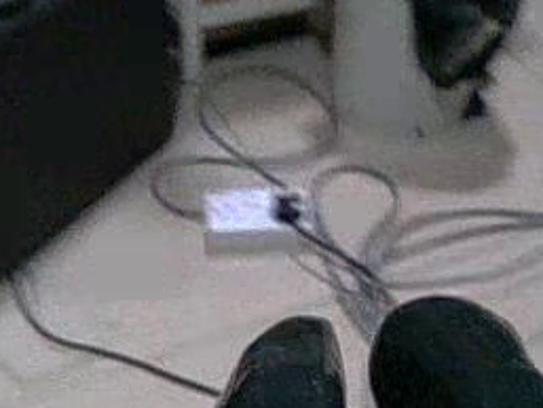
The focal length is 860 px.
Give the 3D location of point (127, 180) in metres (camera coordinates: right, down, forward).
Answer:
(-0.199, -0.030, 1.228)

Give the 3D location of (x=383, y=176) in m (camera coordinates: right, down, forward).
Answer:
(0.162, -0.038, 1.256)

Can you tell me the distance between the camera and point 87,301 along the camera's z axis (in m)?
1.054

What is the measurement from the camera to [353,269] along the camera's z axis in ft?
3.631

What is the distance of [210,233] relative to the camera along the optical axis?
1107mm

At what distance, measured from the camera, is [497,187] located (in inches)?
49.18

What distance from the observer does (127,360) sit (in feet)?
3.236

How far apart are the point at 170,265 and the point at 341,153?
0.335 m

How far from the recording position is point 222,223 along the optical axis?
1113 millimetres

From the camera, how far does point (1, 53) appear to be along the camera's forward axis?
3.035ft

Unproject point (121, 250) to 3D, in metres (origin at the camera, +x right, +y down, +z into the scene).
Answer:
(-0.191, 0.061, 1.121)

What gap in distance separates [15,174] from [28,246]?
0.111 metres

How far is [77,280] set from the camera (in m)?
1.079

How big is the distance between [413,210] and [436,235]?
0.056 meters

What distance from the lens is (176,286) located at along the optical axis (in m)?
1.077

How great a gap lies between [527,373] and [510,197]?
1196 mm

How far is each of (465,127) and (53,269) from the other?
0.663m
